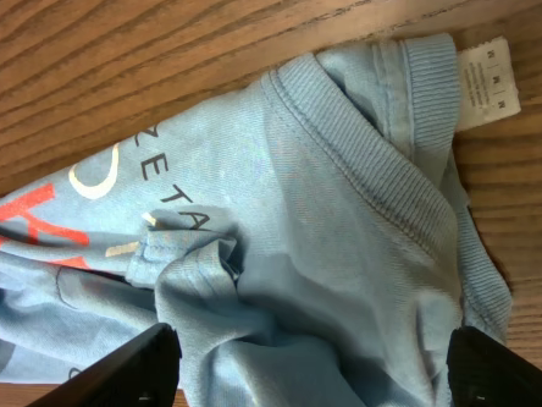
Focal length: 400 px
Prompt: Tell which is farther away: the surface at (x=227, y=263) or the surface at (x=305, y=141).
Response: surface at (x=227, y=263)

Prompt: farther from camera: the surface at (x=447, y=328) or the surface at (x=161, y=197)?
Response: surface at (x=161, y=197)

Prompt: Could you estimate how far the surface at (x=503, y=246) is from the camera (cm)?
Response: 14.8

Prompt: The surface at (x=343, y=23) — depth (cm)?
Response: 13.7

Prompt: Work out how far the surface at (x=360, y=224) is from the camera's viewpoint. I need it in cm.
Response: 12.3

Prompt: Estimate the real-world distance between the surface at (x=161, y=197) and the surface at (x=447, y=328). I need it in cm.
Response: 12.3

